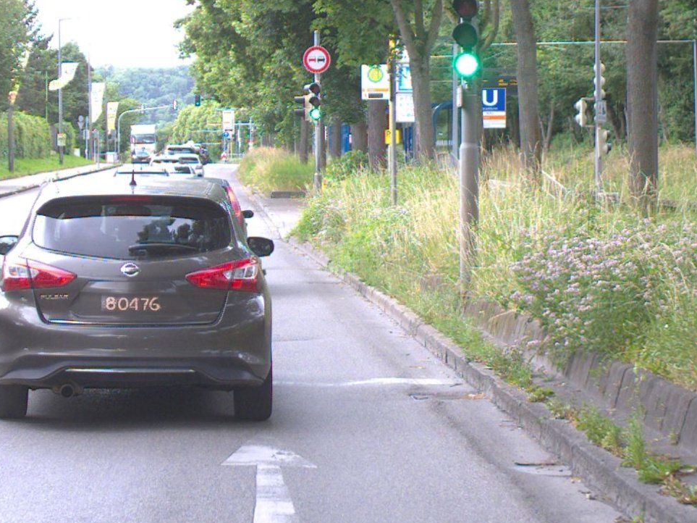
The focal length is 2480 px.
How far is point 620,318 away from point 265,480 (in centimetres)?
348

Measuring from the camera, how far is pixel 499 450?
14.3 meters

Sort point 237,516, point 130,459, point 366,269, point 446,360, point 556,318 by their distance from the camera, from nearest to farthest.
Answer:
point 237,516 < point 130,459 < point 556,318 < point 446,360 < point 366,269

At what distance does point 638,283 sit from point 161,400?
9.94 ft

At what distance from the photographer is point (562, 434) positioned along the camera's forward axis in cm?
1420

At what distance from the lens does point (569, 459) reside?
13.9 metres

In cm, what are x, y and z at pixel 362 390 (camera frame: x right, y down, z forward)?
(10, 95, 1829)

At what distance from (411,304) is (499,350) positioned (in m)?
7.86

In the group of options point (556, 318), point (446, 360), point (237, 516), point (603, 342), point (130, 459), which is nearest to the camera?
point (237, 516)

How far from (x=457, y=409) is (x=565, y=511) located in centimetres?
491

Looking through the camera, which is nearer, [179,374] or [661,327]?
[179,374]

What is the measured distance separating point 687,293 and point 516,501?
3.04 m

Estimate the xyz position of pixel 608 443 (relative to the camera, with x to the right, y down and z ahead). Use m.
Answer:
(1.37, 0.95, 13.16)

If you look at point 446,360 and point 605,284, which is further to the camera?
point 446,360

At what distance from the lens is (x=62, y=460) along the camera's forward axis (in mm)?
13634

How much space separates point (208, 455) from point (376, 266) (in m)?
20.7

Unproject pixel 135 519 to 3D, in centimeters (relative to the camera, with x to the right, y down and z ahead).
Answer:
(-96, 116, 1119)

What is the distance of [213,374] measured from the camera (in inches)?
567

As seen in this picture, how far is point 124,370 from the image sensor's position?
14365 millimetres

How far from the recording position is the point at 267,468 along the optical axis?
43.7 feet

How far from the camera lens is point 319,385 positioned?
733 inches

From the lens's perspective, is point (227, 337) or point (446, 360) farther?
point (446, 360)

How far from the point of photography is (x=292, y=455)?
14.0m
